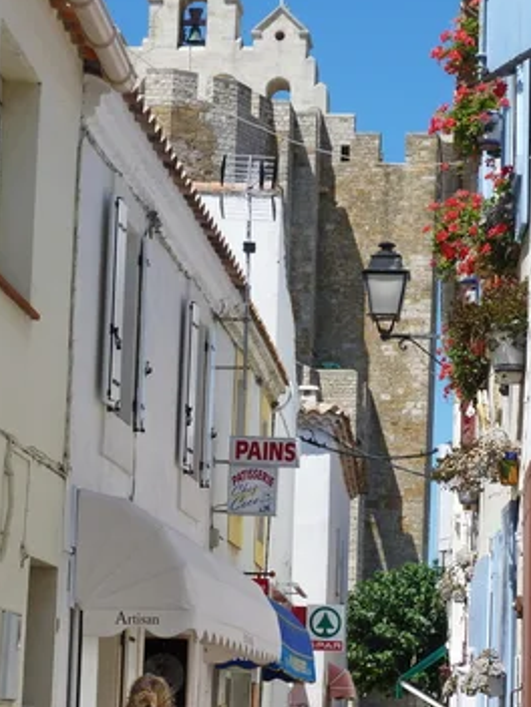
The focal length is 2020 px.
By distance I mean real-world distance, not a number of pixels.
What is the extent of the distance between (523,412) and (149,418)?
6.13 meters

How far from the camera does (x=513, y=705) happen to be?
10.4 metres

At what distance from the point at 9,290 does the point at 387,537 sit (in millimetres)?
68355

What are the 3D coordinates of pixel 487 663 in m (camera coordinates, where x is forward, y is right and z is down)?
(11.22, 1.24, 1.73)

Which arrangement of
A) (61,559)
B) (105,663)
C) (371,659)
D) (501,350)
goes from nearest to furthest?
(501,350)
(61,559)
(105,663)
(371,659)

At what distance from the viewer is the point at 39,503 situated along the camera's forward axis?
485 inches

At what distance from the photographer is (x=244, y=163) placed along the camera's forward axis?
72.8 m

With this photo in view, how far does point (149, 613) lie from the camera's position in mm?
13298

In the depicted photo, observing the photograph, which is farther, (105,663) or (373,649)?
(373,649)

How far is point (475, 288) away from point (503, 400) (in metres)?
1.09

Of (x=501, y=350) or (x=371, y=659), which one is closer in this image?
(x=501, y=350)

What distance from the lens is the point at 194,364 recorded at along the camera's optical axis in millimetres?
18238

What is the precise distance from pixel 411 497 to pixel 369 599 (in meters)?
22.4

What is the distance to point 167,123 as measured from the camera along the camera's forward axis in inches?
2842

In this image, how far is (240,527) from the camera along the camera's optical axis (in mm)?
23112

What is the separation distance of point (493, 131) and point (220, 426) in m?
8.93

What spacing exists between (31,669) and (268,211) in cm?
1630

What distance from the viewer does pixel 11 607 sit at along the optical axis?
1163 centimetres

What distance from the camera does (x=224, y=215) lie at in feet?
94.5

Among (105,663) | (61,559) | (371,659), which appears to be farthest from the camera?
(371,659)

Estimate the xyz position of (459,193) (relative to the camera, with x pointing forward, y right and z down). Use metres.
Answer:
(12.07, 1.15, -0.95)

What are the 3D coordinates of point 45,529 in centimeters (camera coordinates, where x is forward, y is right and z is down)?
(1253, -137, 109)
